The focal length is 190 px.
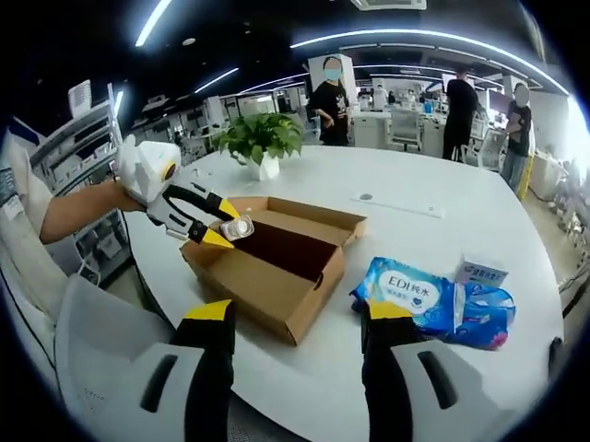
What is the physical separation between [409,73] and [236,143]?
249.10 inches

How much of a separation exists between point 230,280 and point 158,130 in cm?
682.9

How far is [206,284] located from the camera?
377 mm

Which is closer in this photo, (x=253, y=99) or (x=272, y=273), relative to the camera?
(x=272, y=273)

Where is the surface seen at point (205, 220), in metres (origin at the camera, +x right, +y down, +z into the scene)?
(-0.316, 0.009, 0.626)

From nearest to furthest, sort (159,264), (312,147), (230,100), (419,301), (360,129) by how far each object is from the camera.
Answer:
(419,301) < (159,264) < (312,147) < (360,129) < (230,100)

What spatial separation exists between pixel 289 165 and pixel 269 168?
0.570ft

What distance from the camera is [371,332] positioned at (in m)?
0.067

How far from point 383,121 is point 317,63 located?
321.0 centimetres

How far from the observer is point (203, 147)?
207.28 inches

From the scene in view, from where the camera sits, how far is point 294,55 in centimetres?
392.3

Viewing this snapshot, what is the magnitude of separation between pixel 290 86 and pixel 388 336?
255.00 inches

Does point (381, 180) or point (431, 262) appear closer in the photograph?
point (431, 262)

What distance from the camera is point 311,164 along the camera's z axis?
91.7cm

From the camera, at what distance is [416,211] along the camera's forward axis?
0.477 meters

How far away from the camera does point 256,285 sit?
1.197ft

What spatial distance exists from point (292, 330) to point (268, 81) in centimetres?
660.4

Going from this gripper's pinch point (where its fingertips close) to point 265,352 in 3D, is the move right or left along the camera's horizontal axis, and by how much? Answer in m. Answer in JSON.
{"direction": "left", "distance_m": 0.058}

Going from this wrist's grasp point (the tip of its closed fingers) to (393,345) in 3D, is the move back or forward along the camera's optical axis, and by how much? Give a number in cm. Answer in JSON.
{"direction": "back", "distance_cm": 7.4}

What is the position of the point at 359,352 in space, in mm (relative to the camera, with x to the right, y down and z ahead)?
(93, 197, 225)

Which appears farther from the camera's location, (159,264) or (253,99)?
(253,99)

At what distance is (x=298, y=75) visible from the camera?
4.767 meters

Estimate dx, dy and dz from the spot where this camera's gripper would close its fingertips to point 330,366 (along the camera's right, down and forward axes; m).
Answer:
(0.038, 0.157, 0.087)

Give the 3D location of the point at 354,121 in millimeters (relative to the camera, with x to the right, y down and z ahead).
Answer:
(966, -1605, 2826)

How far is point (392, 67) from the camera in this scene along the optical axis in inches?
159.33

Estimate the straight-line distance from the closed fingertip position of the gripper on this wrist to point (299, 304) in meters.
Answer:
0.109

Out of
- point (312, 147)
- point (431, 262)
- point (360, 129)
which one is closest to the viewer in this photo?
point (431, 262)
